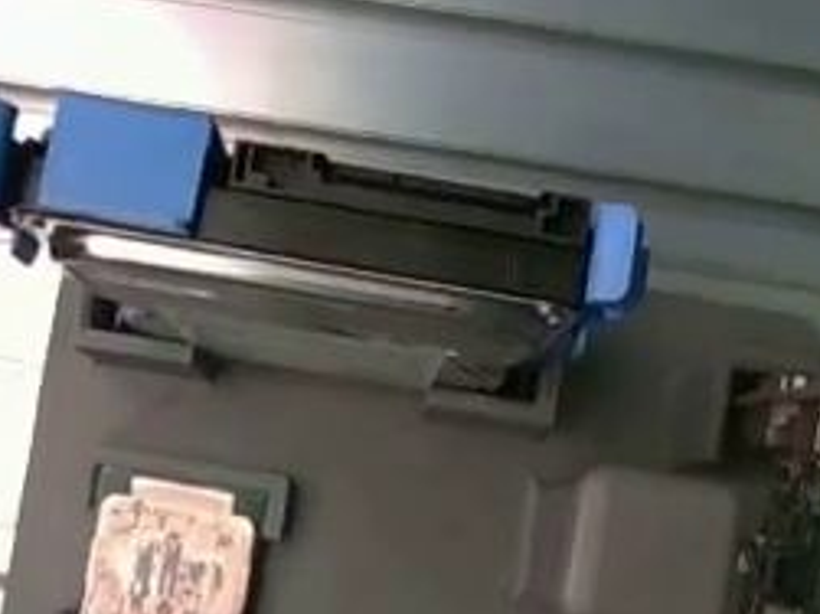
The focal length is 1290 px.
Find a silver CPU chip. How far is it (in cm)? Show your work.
Location: (168, 576)
Edges: (91, 560), (245, 588)
Size in pixels = sqrt((245 - 91)^2 + (588 - 560)^2) = 157 px
Actual size: about 4.2 cm
Depth = focal length * actual size / size in pixels = 1290 * 4.2 / 157 = 34.5 cm
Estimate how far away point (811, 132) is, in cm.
37.5
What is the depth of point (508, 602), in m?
0.363
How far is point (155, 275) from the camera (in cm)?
23.3
